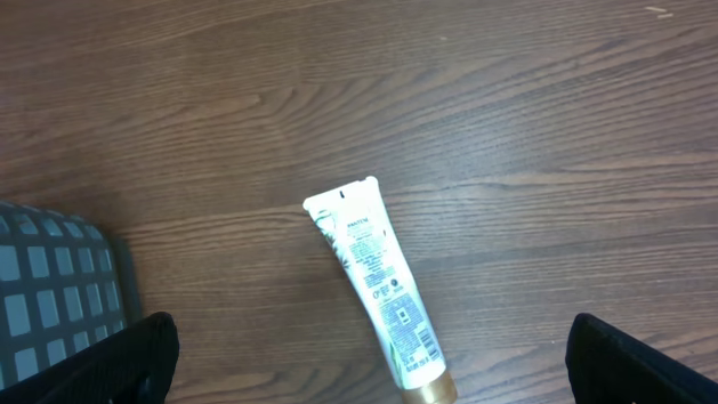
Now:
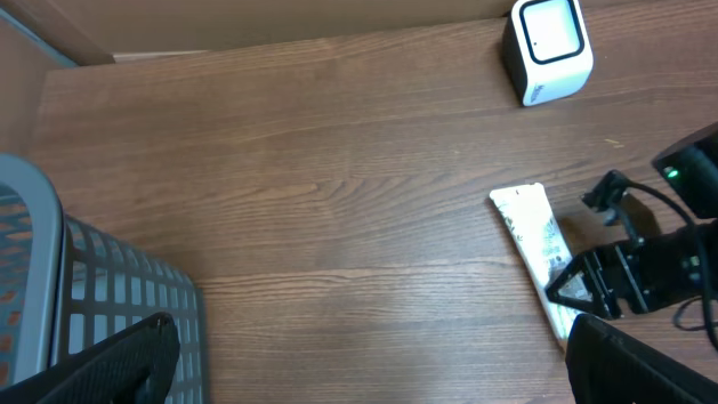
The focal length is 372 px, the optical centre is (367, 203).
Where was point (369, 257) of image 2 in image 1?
[333, 186]
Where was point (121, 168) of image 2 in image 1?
out of view
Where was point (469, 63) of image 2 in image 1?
out of view
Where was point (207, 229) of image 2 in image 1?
[124, 165]
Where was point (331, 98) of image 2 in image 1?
out of view
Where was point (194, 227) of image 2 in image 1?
[108, 163]
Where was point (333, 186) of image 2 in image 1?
[281, 96]
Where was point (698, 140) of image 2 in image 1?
moved
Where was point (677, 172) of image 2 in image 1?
moved
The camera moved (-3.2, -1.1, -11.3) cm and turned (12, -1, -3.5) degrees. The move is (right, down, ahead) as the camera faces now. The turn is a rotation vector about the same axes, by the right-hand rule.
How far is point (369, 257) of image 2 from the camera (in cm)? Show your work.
Same point in image 1: (333, 186)
Lens distortion: small
With the camera's turn undone = (333, 186) rotated by (-12, 1, 3.5) degrees = (338, 263)
Parallax in x = 338 - 369 = -31 px
Pixels from centre = 338 - 367 = -29 px
Depth = (focal length * move right - pixels from centre * move ahead) / parallax = (372 * (-3.2) - (-29) * (-11.3)) / (-31) = (-1190.4 - 327.7) / (-31) = -1518.1 / (-31) = 49.0 cm
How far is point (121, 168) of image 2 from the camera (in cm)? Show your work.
Same point in image 1: out of view, so can't triangulate
Depth by eye: about 56.5 cm
